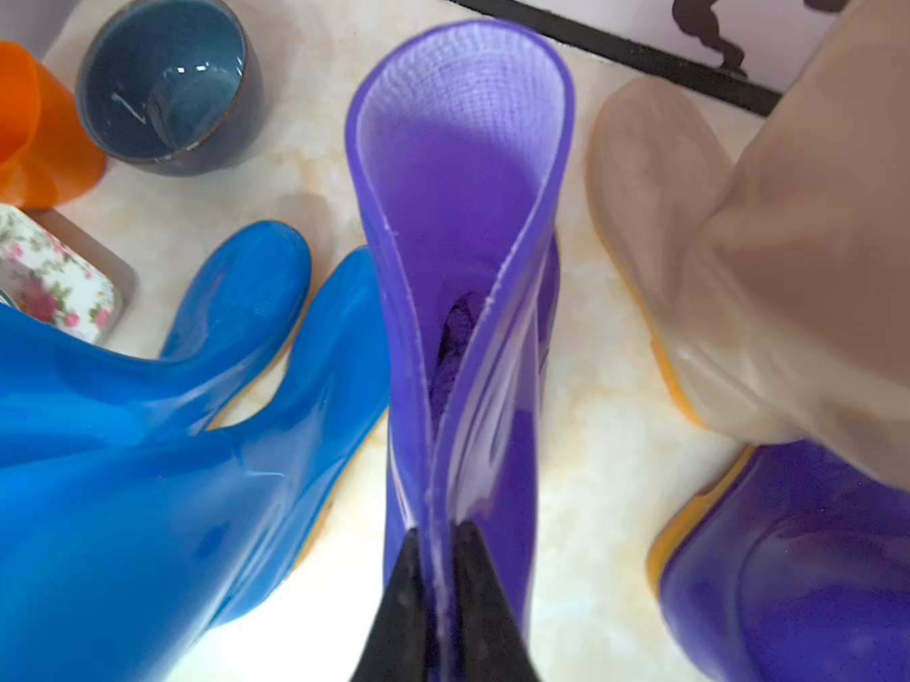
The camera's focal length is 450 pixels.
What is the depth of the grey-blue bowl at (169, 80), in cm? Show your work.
Physical size: about 14.8 cm
Edge pixels: (76, 96), (259, 70)
Size in the image = sqrt((259 - 76)^2 + (96 - 70)^2) = 185 px
Distance = focal length * physical size / size in the image = 450 * 14.8 / 185 = 36.0 cm
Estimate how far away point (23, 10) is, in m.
0.471
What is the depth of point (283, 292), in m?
0.328
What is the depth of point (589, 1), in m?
0.388
